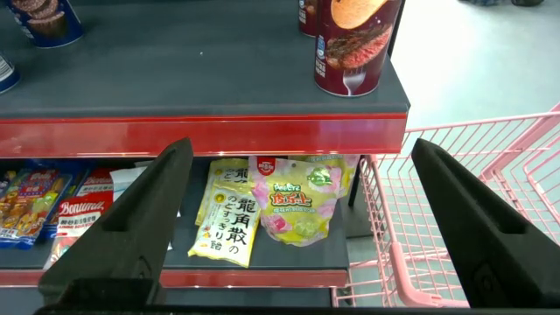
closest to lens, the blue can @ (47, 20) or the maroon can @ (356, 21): the maroon can
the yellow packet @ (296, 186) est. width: 15 cm
